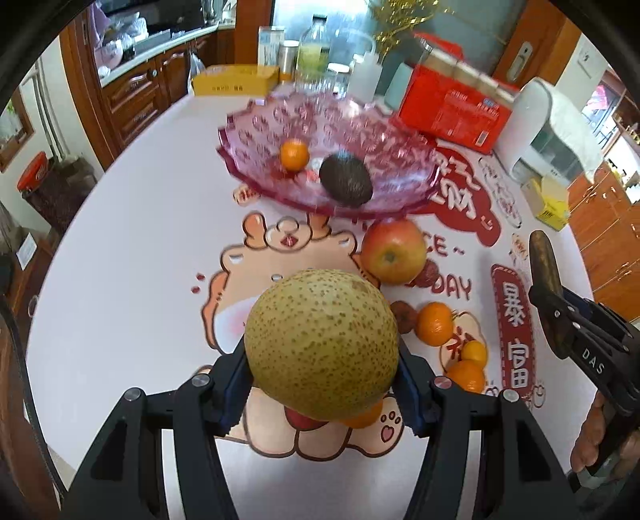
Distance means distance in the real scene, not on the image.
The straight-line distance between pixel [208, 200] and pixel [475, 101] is 0.550 m.
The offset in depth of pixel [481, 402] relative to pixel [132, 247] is -0.171 m.
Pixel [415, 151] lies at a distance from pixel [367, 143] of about 0.081 m.
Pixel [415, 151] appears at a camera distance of 0.301 m.
